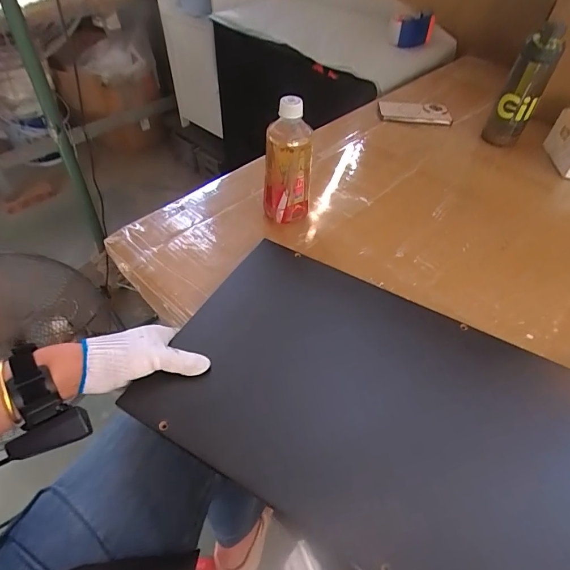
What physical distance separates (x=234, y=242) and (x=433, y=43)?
1.028 m

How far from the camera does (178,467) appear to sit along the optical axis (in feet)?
1.550

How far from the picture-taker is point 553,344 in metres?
0.499

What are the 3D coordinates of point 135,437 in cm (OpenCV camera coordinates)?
(-18.2, 18.7, 47.7)

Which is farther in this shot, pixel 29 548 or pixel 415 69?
pixel 415 69

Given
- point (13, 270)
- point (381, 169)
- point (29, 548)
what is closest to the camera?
point (29, 548)

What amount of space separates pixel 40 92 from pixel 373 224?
0.948 meters

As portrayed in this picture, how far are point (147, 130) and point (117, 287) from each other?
2.989 feet

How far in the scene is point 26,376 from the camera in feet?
1.213

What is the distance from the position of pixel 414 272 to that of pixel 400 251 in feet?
0.142

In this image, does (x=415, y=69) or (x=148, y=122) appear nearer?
(x=415, y=69)

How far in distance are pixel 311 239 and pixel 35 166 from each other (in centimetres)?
199.0

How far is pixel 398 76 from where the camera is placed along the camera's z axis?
122.8 cm

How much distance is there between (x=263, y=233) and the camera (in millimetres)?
612

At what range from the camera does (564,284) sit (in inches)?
22.29

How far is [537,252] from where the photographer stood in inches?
24.09

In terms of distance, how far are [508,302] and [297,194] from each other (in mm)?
336

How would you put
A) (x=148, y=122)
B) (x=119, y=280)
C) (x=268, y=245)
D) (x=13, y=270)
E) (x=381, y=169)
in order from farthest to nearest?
(x=148, y=122) > (x=119, y=280) > (x=13, y=270) > (x=381, y=169) > (x=268, y=245)

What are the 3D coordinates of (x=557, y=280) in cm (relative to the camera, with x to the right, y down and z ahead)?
(40.0, -0.6, 57.2)

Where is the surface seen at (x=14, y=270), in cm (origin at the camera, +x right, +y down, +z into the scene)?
(-68.3, -3.6, 98.5)

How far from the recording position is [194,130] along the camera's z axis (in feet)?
6.049

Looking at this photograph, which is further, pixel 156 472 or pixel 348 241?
pixel 348 241

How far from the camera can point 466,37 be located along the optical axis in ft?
3.774
